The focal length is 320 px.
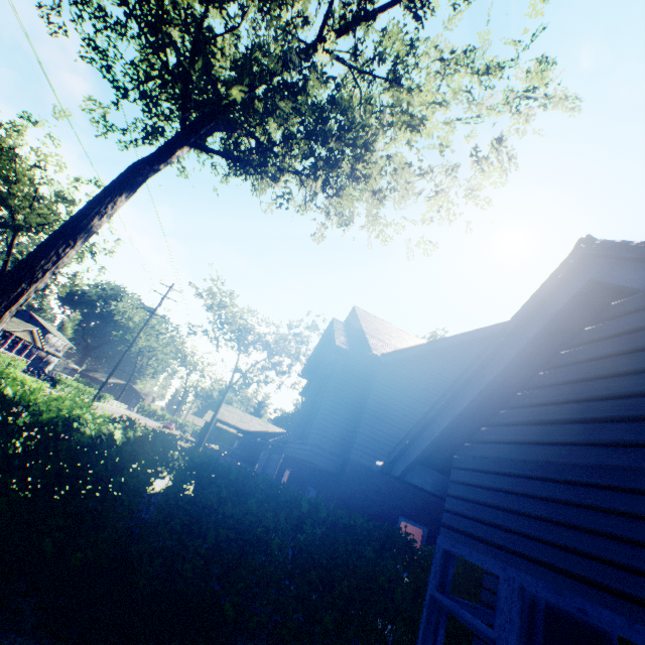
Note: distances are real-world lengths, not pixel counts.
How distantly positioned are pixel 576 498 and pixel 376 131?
8.10 m

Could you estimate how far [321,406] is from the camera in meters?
11.4

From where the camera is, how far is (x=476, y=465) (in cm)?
376

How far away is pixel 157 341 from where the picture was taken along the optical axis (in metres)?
74.7

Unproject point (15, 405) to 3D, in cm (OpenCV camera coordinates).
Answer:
(-507, 137, 532)

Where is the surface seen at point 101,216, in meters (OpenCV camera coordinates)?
(-4.61, -2.22, 6.72)

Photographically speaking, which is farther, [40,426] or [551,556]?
[40,426]

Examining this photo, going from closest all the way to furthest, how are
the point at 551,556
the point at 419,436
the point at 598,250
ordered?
the point at 551,556 < the point at 598,250 < the point at 419,436

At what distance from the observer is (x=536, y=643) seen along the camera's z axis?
354cm

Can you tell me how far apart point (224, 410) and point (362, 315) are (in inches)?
1229

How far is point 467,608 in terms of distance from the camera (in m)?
3.54

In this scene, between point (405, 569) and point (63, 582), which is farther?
point (405, 569)

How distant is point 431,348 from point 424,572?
690cm

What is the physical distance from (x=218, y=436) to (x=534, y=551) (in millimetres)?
68343

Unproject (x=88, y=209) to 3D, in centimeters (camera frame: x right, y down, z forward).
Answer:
(-478, -231, 658)

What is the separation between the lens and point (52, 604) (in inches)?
167

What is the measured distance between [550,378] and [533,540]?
153 cm

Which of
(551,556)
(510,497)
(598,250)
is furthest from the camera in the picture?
(510,497)

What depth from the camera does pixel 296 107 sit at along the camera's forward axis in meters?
7.53

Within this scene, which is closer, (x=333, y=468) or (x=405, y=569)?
(x=405, y=569)

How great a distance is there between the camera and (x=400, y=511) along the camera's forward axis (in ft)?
32.8

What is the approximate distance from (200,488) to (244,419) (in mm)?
37832

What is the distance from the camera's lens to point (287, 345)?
3569 cm
